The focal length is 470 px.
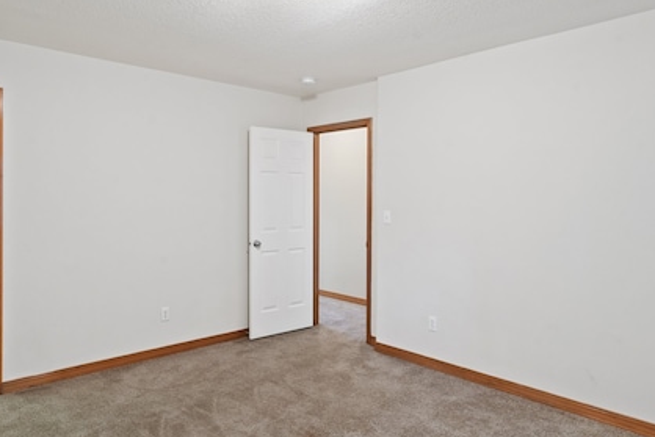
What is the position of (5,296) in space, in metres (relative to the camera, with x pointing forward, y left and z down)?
(3.21, 2.26, 0.55)

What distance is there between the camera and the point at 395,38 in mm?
3155

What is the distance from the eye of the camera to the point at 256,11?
106 inches

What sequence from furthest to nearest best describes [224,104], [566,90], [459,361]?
[224,104], [459,361], [566,90]

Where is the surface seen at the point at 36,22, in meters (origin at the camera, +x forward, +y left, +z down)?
(2.79, 1.81, -1.22)

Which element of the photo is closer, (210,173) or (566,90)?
(566,90)

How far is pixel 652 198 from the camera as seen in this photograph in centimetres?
277

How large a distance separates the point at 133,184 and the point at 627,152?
352cm

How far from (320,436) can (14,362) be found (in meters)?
2.24

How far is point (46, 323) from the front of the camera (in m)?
3.39

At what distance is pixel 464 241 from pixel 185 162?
246 cm

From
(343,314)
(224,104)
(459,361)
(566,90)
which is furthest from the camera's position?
(343,314)

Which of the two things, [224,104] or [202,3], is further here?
[224,104]

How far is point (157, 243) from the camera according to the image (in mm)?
3975

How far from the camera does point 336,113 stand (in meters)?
4.73

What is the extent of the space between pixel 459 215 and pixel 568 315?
1.00m

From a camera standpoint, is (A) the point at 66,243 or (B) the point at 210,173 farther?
(B) the point at 210,173

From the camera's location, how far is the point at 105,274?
3.68 meters

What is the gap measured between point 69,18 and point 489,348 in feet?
11.7

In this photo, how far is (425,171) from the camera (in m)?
3.88

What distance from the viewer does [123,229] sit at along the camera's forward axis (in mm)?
3762

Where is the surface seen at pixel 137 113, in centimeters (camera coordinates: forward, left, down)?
(380, 159, -87)

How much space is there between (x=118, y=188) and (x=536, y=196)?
124 inches
